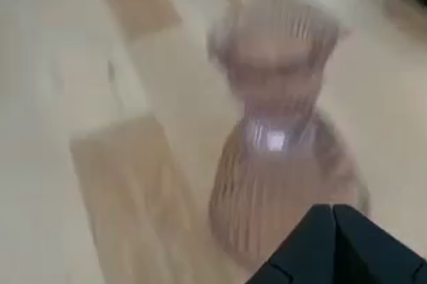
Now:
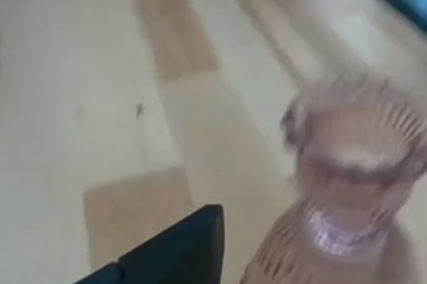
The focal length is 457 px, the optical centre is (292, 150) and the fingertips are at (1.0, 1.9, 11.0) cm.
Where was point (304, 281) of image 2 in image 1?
[258, 186]
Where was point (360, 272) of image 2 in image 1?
[301, 166]
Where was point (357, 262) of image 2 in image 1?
[297, 158]
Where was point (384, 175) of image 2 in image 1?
[290, 67]
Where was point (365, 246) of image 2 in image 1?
[300, 142]
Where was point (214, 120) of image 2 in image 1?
[179, 69]
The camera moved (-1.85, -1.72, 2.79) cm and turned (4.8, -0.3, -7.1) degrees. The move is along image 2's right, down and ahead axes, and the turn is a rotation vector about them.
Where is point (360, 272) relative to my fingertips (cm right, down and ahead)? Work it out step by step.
In image 1: (301, 166)
Lens distortion: small
With the camera's turn undone = (301, 166) rotated by (-4.8, 0.3, 7.1) degrees = (299, 206)
Disparity in y = 206 - 272 = -66 px
Pixels from centre = 206 - 150 = 56 px
Depth = (focal length × move down - pixels from centre × move ahead) / disparity = (457 × (-1.72) - 56 × 2.79) / (-66) = (-786.04 - 156.24) / (-66) = -942.28 / (-66) = 14.3 cm
Right of the camera = (x - centre x) × depth / focal length = (360 - 292) × 14.3 / 457 = 2.1 cm
Down from the camera = (y - centre y) × depth / focal length = (272 - 150) × 14.3 / 457 = 3.8 cm
Offset = (right, down, depth) - fingertips = (2.1, 3.8, 14.3) - (1.0, 1.9, 11.0) = (1.1, 1.9, 3.3) cm
Between the fingers? no
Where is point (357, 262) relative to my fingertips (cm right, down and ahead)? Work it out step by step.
In image 1: (297, 158)
Lens distortion: small
With the camera's turn undone = (297, 158) rotated by (-4.8, 0.3, 7.1) degrees = (296, 197)
Disparity in y = 197 - 262 = -65 px
Pixels from centre = 197 - 150 = 47 px
Depth = (focal length × move down - pixels from centre × move ahead) / disparity = (457 × (-1.72) - 47 × 2.79) / (-65) = (-786.04 - 131.13) / (-65) = -917.17 / (-65) = 14.1 cm
Right of the camera = (x - centre x) × depth / focal length = (357 - 292) × 14.1 / 457 = 2.0 cm
Down from the camera = (y - centre y) × depth / focal length = (262 - 150) × 14.1 / 457 = 3.5 cm
Offset = (right, down, depth) - fingertips = (2.0, 3.5, 14.1) - (1.0, 1.9, 11.0) = (1.0, 1.6, 3.1) cm
Between the fingers? no
